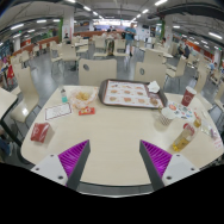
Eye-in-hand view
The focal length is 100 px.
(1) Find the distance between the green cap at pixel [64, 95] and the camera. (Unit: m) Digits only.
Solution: 0.548
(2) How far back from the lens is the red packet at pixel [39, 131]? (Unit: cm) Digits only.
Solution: 38.0
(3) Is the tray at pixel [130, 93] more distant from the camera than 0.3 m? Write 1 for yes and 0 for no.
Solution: 1
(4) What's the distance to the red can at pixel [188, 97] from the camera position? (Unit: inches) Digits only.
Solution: 21.6
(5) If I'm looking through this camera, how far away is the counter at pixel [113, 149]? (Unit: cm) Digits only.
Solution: 39.2
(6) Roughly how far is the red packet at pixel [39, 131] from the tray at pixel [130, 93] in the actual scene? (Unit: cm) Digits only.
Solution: 56.6
